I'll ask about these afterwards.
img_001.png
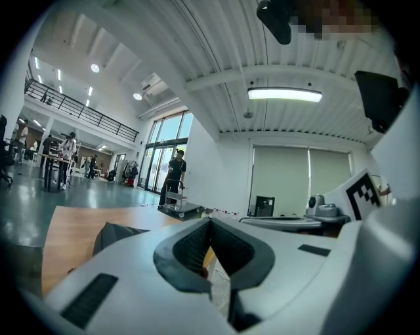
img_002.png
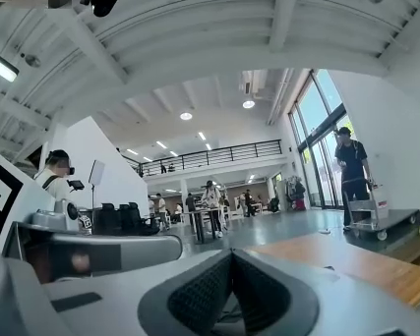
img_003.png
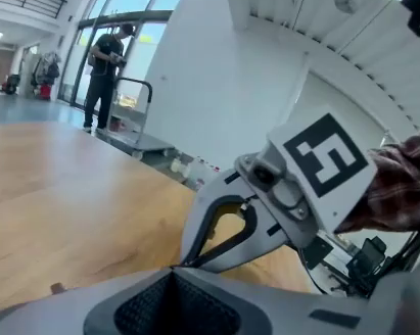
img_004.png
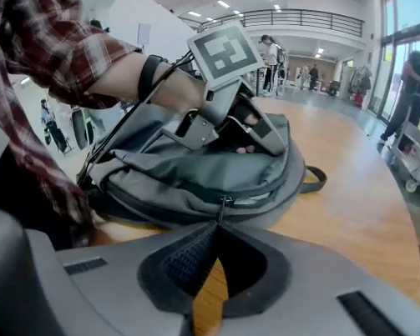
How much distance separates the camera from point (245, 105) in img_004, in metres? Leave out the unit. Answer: 0.15
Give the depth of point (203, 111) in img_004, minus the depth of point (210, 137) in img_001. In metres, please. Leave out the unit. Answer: -3.31
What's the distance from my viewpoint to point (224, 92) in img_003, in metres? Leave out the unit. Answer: 2.36
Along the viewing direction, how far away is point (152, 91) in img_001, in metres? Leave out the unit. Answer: 3.96
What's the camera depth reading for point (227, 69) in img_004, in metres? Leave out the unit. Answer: 0.11
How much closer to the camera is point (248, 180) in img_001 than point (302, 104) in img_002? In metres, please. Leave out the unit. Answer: 2.13
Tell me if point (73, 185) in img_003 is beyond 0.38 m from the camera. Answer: No.
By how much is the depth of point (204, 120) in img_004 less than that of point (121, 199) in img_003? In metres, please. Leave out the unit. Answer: 0.10
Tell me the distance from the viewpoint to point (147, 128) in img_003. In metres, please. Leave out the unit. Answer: 2.61
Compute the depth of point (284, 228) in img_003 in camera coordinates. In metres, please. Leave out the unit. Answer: 0.13
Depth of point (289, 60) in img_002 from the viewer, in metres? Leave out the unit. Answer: 1.46
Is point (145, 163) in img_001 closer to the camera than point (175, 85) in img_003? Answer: No.
